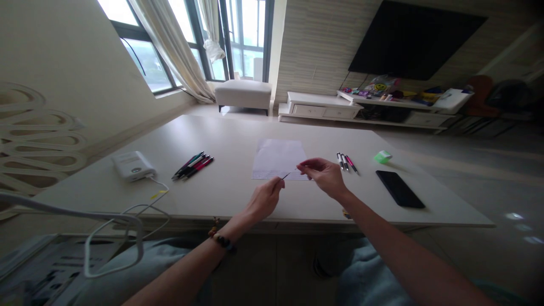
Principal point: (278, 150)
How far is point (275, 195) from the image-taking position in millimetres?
292

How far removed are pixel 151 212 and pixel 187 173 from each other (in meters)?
0.152

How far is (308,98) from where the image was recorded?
1.706 metres

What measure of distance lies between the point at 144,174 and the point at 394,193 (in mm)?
762

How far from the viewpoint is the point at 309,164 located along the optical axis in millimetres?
317

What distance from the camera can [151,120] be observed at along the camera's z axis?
4.678 ft

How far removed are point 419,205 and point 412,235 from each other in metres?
0.370

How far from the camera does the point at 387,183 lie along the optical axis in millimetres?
469

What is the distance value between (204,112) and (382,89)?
2.393 meters

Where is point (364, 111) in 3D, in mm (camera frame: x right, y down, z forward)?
(1220, -741, 1912)

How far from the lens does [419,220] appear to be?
36.8 cm

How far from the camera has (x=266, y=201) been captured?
0.278 metres

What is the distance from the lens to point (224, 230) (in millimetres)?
230

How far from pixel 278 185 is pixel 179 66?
2.046 metres

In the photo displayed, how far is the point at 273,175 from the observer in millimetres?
455

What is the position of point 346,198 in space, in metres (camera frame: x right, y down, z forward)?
(0.129, 0.122, 0.256)

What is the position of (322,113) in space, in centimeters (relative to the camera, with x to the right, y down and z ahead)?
(53.5, -61.4, 165.8)
